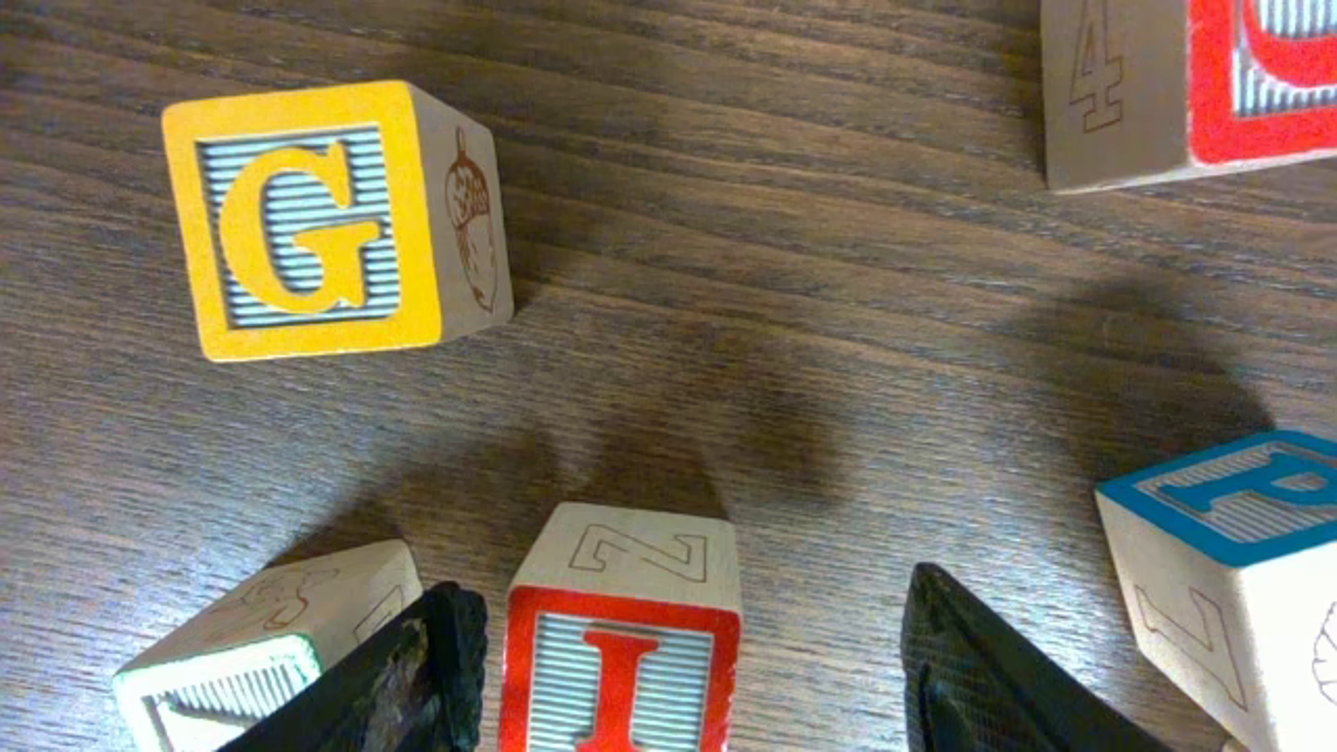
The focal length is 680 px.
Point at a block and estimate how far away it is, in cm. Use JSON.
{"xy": [337, 184], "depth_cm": 7.9}
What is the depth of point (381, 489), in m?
0.119
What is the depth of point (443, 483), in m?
0.118
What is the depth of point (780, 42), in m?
0.104
